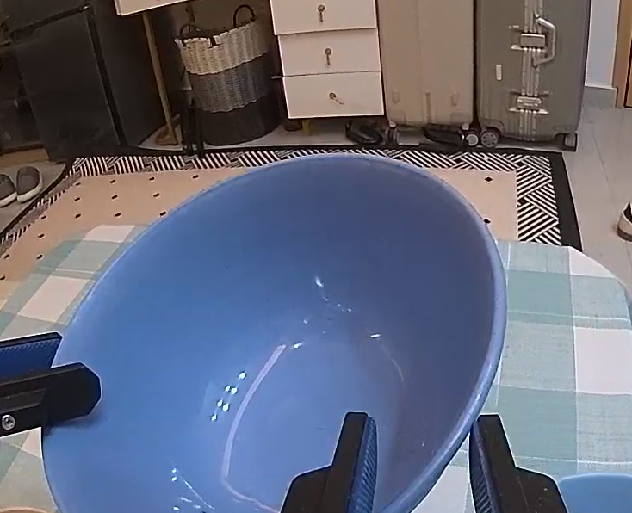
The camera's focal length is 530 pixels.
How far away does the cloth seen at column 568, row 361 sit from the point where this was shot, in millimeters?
Along the camera's viewing axis, the cloth seen at column 568, row 361 is 411 mm out.

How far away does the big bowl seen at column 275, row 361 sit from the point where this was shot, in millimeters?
Along the camera's viewing axis, the big bowl seen at column 275, row 361 is 218 mm out.

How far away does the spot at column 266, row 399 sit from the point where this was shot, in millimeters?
Along the camera's viewing axis, the spot at column 266, row 399 is 209 mm out.

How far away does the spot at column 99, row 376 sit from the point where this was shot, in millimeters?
Along the camera's viewing axis, the spot at column 99, row 376 is 188 mm out.

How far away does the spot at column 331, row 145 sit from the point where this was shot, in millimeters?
Along the camera's viewing axis, the spot at column 331, row 145 is 1973 mm out.

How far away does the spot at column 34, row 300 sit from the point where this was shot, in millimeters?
Along the camera's viewing axis, the spot at column 34, row 300 is 630 mm out.

